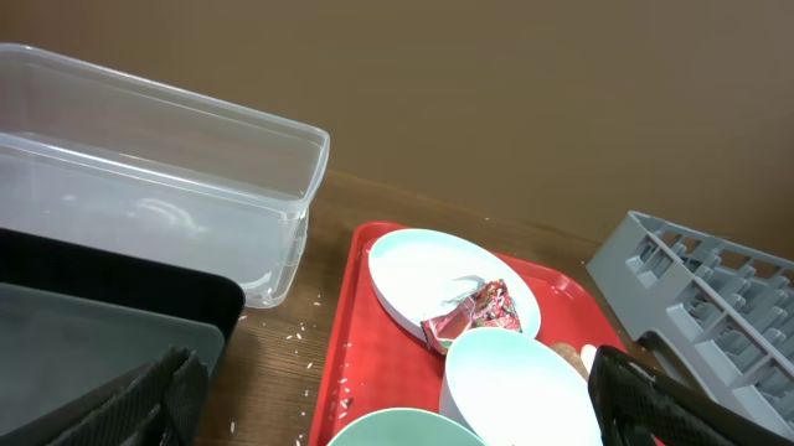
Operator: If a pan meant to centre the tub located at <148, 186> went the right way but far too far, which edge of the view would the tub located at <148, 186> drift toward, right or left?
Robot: Right.
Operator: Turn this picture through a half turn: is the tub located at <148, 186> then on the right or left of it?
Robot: Right.
